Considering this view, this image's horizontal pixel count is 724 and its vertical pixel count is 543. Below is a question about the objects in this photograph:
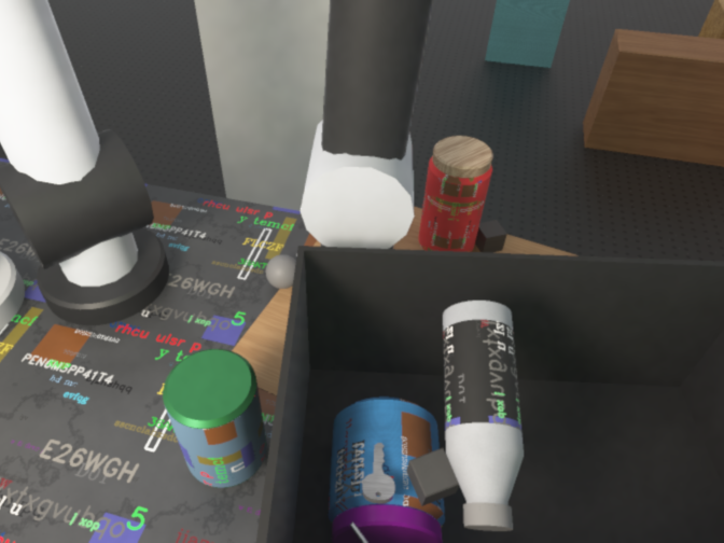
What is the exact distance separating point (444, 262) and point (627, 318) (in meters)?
0.178

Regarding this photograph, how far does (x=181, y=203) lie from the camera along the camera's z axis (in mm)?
774

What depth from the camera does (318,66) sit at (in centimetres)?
140.0

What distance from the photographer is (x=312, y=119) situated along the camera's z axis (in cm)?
150.7

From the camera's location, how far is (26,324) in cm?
61.4

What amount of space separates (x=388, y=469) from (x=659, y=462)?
273 millimetres

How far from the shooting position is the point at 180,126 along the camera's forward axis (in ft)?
7.492

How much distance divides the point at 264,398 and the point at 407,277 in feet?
0.646

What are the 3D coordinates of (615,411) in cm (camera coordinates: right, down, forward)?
(24.3, 13.4, 56.7)

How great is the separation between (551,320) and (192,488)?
1.153 feet

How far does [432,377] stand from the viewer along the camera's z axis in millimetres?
585

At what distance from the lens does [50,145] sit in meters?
0.502

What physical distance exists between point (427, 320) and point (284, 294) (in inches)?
7.91

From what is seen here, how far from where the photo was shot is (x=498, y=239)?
710 millimetres

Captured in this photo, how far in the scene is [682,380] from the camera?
0.583 m

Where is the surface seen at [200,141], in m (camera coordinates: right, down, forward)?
(-0.633, -0.510, 2.210)

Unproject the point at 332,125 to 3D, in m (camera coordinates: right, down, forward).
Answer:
(-0.024, -0.118, 0.461)
